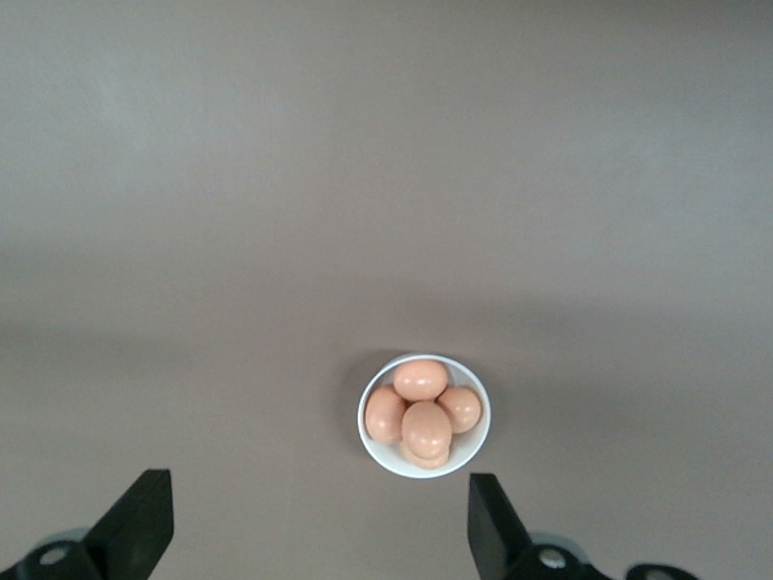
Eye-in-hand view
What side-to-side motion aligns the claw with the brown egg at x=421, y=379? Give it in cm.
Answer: Right 6.9 centimeters
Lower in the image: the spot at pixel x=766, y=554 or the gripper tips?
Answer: The spot at pixel x=766, y=554
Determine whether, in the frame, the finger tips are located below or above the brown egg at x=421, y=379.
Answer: Below
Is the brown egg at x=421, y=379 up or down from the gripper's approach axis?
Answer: Down
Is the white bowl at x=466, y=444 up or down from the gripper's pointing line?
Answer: Down
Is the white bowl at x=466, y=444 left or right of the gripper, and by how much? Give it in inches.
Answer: Right 4.5 inches
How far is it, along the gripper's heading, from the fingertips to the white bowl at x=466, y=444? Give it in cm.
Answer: 29.7 centimeters
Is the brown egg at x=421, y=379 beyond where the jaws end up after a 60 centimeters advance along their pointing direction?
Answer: Nope
